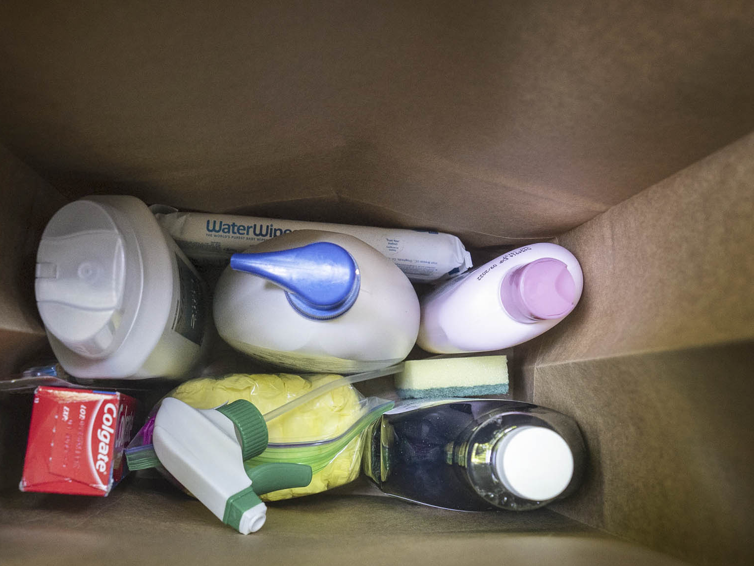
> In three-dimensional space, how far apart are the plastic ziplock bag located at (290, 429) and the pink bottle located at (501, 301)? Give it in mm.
126
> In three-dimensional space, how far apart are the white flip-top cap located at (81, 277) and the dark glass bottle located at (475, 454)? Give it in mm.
201
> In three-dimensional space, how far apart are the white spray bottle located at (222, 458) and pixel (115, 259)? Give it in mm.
100
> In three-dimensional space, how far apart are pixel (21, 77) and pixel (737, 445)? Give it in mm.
299
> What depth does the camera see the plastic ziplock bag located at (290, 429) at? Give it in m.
0.329
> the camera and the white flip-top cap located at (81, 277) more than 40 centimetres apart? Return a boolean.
False
